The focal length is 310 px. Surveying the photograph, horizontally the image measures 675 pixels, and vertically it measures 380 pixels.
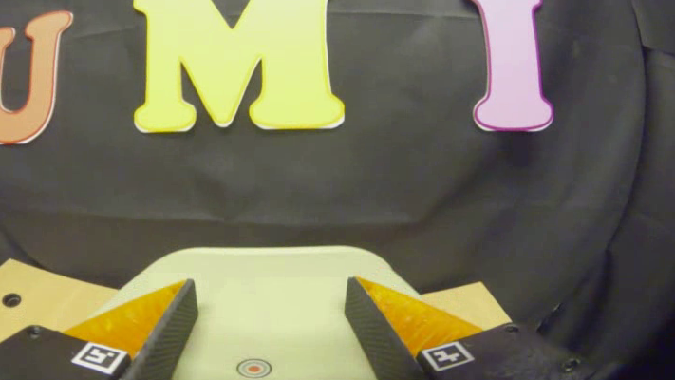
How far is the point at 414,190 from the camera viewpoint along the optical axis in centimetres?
49.2

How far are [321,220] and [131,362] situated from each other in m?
0.444

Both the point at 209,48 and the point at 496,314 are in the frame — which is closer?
the point at 209,48

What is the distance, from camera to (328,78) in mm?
423

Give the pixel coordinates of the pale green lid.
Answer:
(270, 333)

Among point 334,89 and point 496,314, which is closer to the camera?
point 334,89

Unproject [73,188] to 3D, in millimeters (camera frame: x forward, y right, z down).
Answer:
(404, -479, 16)

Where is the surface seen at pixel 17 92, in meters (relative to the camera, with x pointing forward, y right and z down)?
(0.299, -0.601, -0.191)

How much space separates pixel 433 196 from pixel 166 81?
483 millimetres

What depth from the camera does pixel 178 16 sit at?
0.349 meters

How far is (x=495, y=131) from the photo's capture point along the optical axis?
1.472 ft

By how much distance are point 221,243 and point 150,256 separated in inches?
5.99

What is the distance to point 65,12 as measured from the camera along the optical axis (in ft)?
0.931

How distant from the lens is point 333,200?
496 millimetres

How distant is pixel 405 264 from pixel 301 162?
0.981ft

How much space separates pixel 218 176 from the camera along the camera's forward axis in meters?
0.465

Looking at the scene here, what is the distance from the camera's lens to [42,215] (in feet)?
1.314

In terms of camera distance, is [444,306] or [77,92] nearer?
[77,92]
